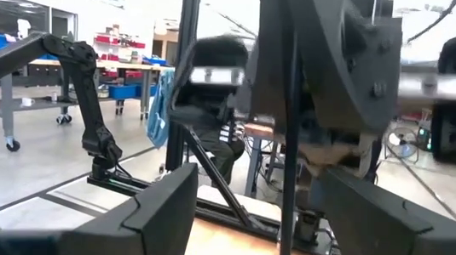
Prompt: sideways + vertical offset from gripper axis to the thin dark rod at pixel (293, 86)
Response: Right: 13 mm, then up: 31 mm

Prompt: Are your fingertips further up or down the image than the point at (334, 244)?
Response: Up

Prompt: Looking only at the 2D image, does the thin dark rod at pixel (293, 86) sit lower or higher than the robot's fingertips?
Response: Higher

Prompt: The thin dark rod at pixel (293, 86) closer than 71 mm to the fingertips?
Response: Yes

